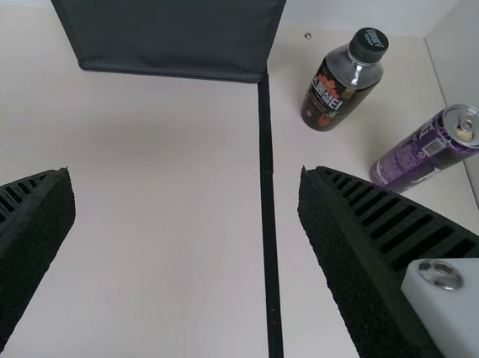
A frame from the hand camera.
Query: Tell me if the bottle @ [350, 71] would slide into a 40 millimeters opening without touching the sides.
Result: no
